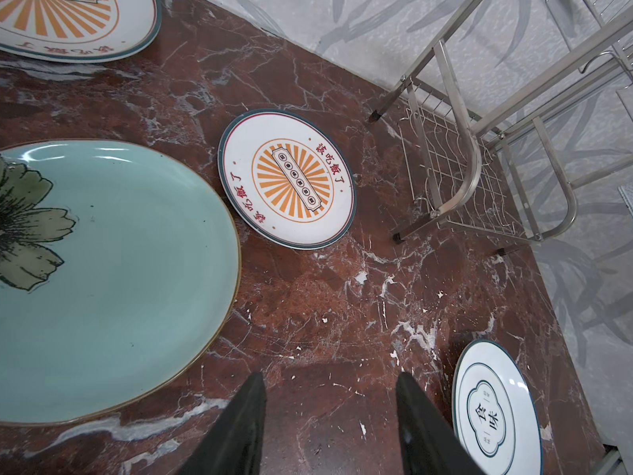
1. Give me the depth of the pale green plate at (121,267).
a: 13.4 centimetres
b: 7.9 centimetres
c: 22.8 centimetres
c: 22.8 centimetres
2. What depth does the camera see the point at (312,102) at?
a: 16.3 centimetres
b: 42.0 centimetres
c: 26.2 centimetres
b: 42.0 centimetres
3. The point at (283,440) and the pale green plate at (121,267): distance?
a: 10.7 centimetres
b: 19.8 centimetres
b: 19.8 centimetres
